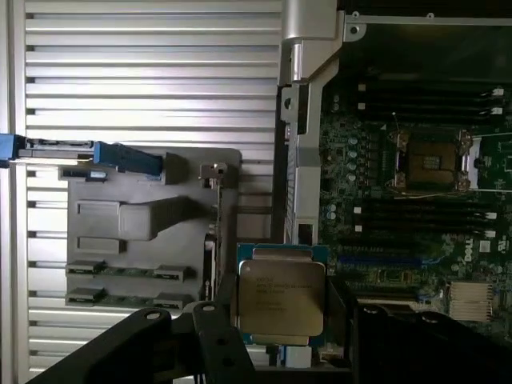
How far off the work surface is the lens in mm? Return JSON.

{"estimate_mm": 391}

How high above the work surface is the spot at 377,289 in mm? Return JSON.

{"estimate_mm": 18}

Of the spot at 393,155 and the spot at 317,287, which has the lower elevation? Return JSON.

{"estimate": "spot at 393,155"}

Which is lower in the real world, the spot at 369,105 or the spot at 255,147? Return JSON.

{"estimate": "spot at 255,147"}

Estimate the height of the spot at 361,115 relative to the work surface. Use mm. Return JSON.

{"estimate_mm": 20}

